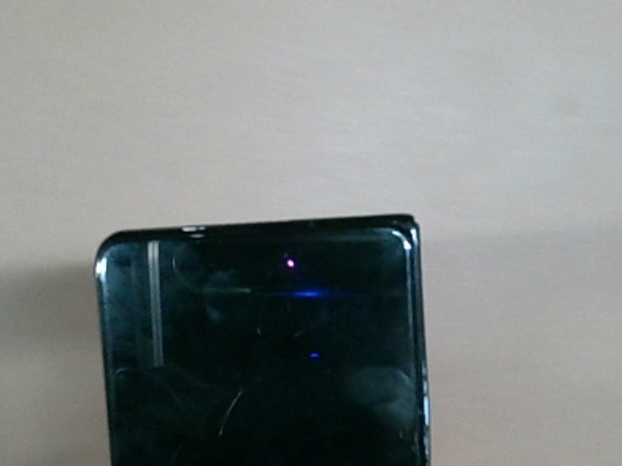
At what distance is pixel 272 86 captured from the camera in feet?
0.760

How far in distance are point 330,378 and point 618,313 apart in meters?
0.175

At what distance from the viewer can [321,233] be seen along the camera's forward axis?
12.9 cm

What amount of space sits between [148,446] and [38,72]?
0.151 meters

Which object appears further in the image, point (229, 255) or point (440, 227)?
point (440, 227)

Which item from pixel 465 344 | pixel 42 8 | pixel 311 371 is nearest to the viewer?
pixel 311 371

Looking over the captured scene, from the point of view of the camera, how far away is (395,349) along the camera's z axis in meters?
0.127

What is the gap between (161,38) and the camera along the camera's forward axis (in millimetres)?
226

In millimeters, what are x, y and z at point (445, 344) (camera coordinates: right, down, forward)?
(54, 45, 243)

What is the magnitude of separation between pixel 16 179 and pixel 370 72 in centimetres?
13.4

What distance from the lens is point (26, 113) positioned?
221mm

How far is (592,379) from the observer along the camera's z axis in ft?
0.822

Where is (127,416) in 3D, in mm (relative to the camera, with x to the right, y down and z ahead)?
(-39, 39, 128)

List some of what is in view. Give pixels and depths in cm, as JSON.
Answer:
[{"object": "long black phone", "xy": [264, 430], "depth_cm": 12.6}]

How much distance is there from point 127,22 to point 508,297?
0.176 m

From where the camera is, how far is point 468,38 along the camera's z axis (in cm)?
24.0

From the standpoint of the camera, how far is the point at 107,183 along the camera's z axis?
8.87 inches

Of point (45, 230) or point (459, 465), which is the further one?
point (459, 465)
